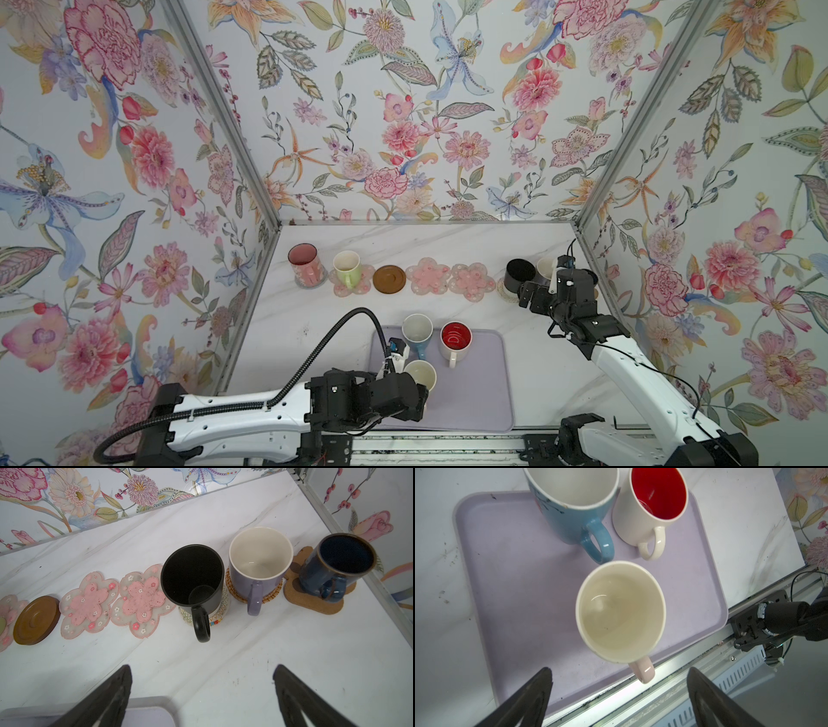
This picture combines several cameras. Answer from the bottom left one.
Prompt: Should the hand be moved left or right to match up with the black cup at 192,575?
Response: left

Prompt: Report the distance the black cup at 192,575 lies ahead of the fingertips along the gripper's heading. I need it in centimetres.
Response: 18.0

